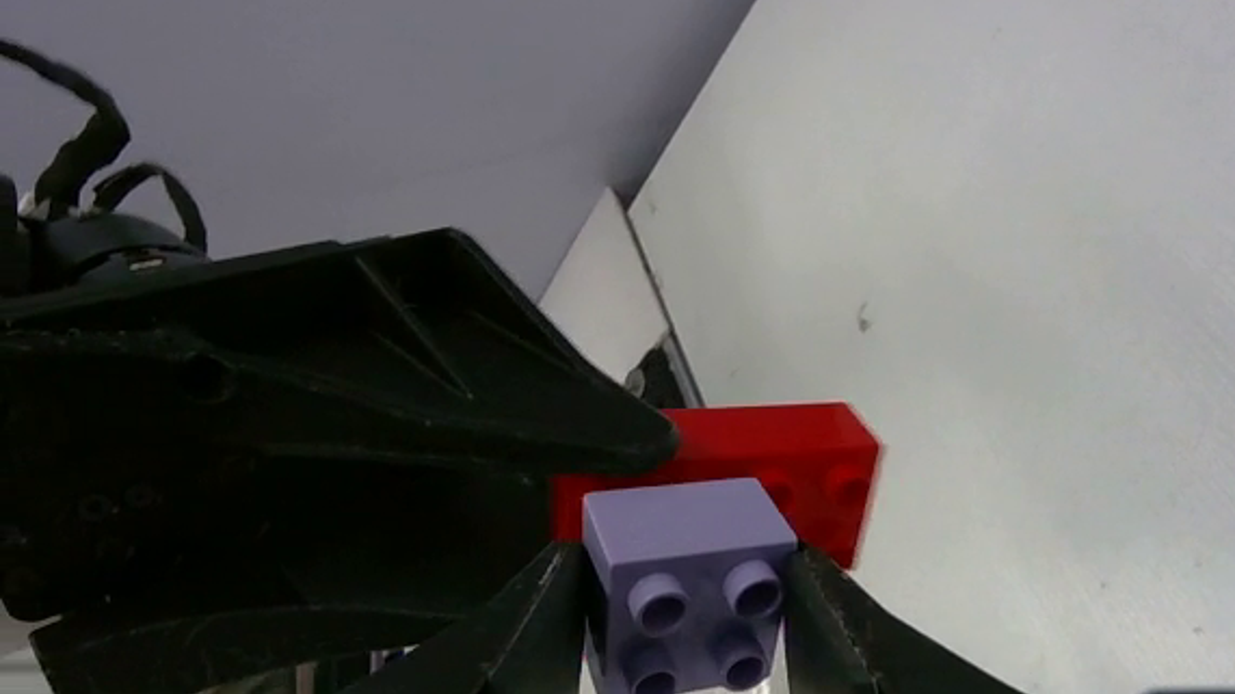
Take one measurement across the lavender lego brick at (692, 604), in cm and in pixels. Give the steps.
Actual size ≈ 3.4 cm
Endpoints: (688, 482), (696, 688)
Apparent size = √((696 − 688)² + (688 − 482)²) = 206 px
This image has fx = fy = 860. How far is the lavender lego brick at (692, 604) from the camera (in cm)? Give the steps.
Depth = focal length × actual size ÷ apparent size = 860 × 3.4 ÷ 206 = 14.2 cm
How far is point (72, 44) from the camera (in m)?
0.556
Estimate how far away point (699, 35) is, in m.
0.679
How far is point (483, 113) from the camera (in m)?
0.681
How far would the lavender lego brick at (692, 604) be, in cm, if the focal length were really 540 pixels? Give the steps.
Depth = focal length × actual size ÷ apparent size = 540 × 3.4 ÷ 206 = 8.9 cm
